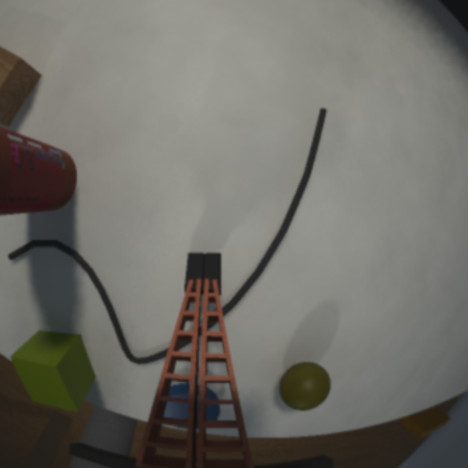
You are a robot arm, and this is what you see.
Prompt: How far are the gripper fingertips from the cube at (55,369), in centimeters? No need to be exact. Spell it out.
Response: twelve centimetres

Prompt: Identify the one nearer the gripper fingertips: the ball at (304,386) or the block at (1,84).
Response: the ball

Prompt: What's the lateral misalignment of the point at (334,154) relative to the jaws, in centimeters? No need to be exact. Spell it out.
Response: nine centimetres to the right

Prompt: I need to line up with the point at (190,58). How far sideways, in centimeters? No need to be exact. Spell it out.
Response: one centimetre to the left

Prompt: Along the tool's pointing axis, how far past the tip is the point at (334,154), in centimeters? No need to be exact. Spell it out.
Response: six centimetres

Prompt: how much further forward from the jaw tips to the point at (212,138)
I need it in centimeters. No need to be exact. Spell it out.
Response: five centimetres

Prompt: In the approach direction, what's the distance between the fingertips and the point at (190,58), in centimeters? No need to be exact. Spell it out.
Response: nine centimetres

